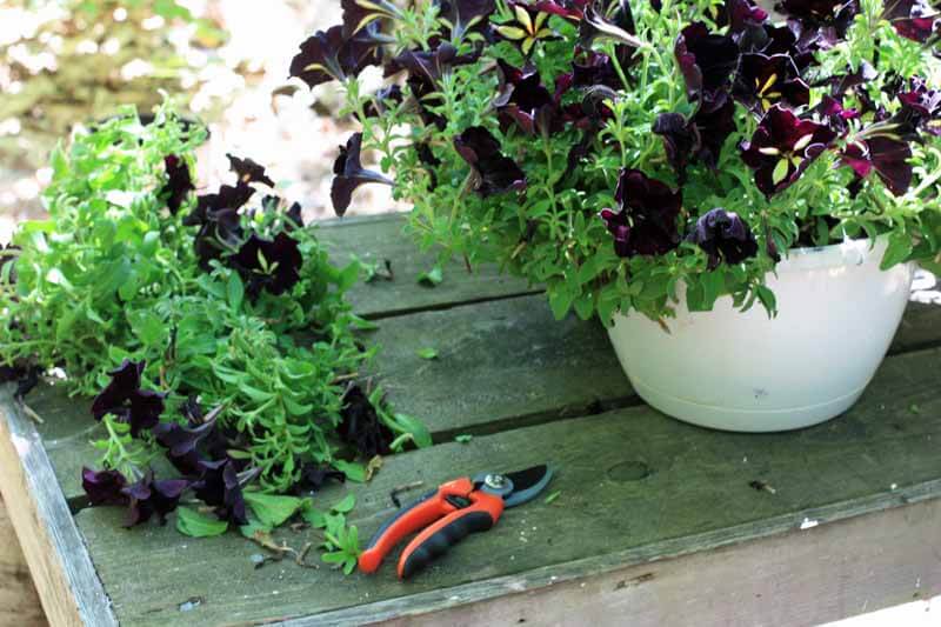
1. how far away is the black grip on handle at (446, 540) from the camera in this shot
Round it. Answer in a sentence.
The black grip on handle at (446, 540) has a depth from the camera of 1.4 meters.
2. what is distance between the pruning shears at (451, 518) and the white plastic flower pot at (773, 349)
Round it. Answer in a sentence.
The direct distance between the pruning shears at (451, 518) and the white plastic flower pot at (773, 349) works out to 0.3 meters.
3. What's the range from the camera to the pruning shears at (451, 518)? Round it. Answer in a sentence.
The pruning shears at (451, 518) are at a depth of 1.4 meters.
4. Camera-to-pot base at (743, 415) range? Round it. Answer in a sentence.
The pot base at (743, 415) has a depth from the camera of 1.5 meters.
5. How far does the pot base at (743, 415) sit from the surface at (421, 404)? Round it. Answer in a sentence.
The direct distance between the surface at (421, 404) and the pot base at (743, 415) works out to 0.3 meters.
